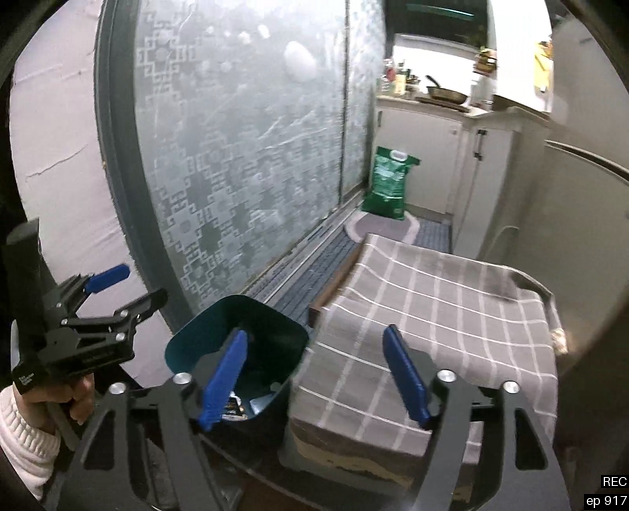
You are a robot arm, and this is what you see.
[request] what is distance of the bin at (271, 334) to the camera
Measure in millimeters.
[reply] about 491 mm
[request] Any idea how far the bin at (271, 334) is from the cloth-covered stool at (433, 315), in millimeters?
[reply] about 349 mm
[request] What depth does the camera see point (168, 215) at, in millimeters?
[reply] about 394 mm
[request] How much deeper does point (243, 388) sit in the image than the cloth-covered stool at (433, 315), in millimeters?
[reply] about 340 mm
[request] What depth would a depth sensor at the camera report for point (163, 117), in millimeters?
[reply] about 300 mm
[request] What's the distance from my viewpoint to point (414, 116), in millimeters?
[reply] about 1117 mm
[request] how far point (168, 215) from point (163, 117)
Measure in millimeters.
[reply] about 187 mm
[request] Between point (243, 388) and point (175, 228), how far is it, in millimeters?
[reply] about 441 mm
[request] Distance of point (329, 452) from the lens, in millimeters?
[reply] about 192 mm
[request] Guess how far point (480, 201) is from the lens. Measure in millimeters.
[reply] about 665 mm
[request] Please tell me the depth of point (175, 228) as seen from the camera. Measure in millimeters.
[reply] about 420 mm
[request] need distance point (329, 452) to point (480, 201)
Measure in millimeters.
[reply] about 836 mm
